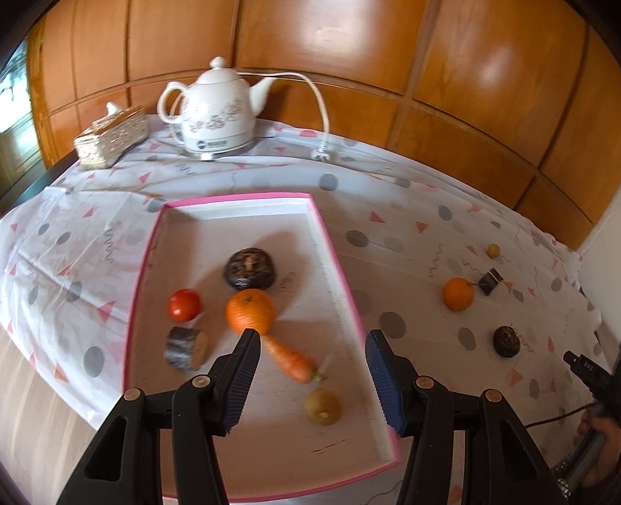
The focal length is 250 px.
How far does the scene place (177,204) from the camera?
265 mm

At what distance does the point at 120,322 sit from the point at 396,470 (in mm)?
281

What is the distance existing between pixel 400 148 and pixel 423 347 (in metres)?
0.43

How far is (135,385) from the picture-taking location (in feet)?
0.43

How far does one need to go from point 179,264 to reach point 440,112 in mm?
541

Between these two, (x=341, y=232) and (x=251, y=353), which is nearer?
(x=251, y=353)

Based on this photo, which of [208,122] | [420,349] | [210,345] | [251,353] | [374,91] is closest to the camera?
[251,353]

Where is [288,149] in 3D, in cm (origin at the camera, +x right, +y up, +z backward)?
(-4.5, 21.0, -46.4)

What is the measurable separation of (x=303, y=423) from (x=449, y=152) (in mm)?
565

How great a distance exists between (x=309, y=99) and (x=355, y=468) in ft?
1.93

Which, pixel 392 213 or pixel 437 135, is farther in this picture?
pixel 437 135

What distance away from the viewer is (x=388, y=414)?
68 mm

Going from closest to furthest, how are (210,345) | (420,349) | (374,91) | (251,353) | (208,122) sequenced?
(251,353), (210,345), (420,349), (208,122), (374,91)

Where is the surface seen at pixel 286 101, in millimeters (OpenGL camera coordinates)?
(-53, 334, -464)

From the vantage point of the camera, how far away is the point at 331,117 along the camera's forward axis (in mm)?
472

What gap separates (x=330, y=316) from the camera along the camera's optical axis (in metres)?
0.22

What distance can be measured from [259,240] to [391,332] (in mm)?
173

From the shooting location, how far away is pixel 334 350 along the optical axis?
0.642 feet

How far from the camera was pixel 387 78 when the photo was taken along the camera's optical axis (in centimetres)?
38.3

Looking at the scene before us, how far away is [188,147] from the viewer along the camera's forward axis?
398 mm

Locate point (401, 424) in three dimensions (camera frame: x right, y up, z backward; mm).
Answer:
(28, -52, -58)

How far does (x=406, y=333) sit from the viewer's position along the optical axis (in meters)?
0.22

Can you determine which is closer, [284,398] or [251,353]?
[251,353]
